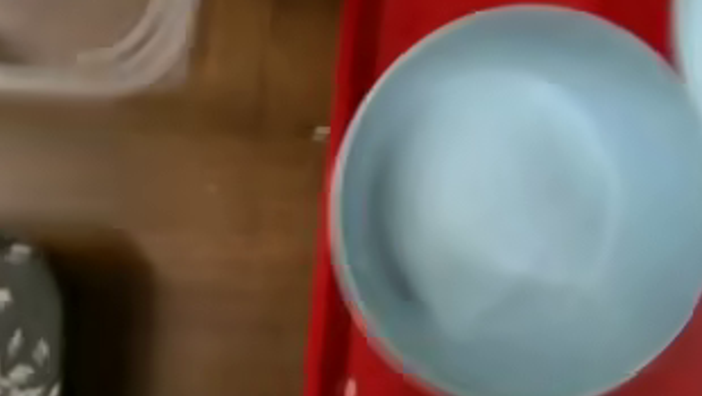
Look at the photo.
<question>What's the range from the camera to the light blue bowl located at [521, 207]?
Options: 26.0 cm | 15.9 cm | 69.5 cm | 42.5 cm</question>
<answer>26.0 cm</answer>
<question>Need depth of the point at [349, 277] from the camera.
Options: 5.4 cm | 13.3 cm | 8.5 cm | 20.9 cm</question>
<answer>20.9 cm</answer>
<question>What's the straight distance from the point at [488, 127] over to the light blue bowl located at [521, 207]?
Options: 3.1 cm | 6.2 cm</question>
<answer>3.1 cm</answer>
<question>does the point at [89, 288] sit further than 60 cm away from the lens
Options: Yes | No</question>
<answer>No</answer>
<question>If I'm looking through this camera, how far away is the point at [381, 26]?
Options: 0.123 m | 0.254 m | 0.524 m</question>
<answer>0.254 m</answer>
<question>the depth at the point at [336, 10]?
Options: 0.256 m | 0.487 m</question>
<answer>0.256 m</answer>
